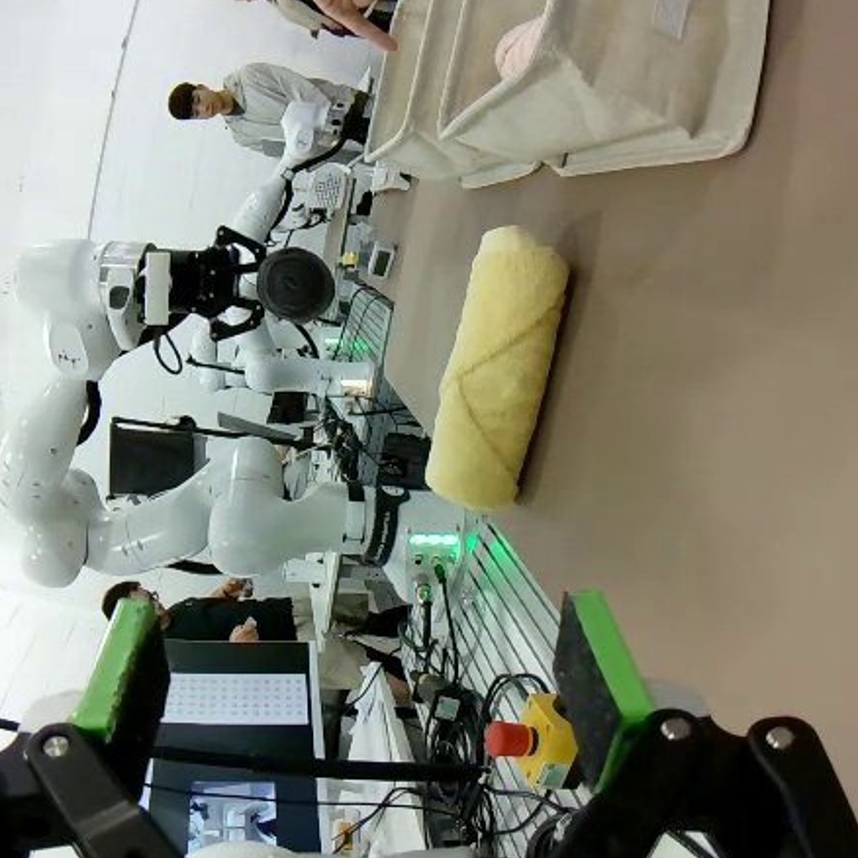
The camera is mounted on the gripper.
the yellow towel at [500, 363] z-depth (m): 0.545
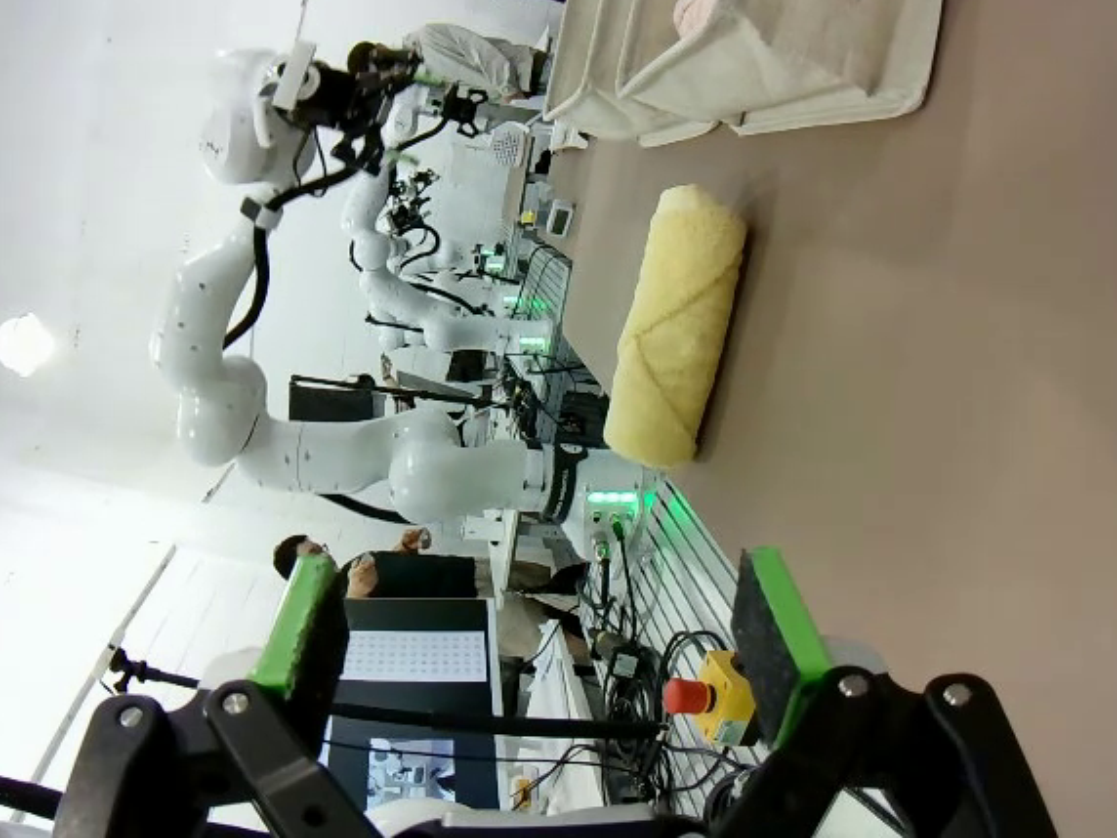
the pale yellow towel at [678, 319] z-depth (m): 0.544
